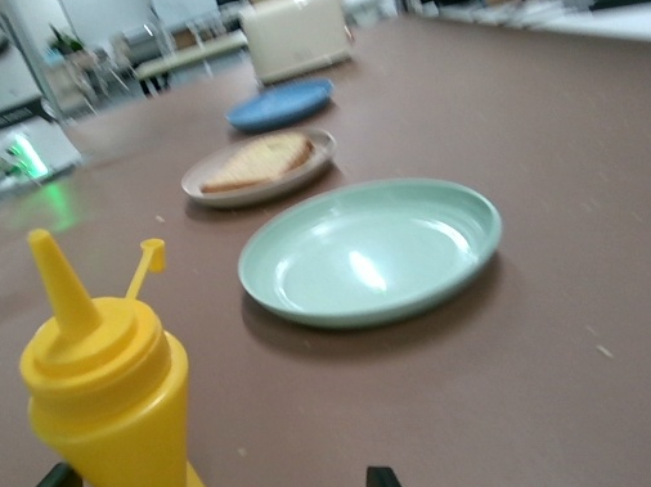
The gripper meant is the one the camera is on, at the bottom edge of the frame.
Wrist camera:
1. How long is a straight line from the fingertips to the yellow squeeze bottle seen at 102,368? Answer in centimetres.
6.9 centimetres
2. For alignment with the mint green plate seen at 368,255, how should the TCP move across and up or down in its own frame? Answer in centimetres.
right: 10.0 centimetres, then up: 6.5 centimetres
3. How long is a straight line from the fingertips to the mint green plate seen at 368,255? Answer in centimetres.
27.6 centimetres
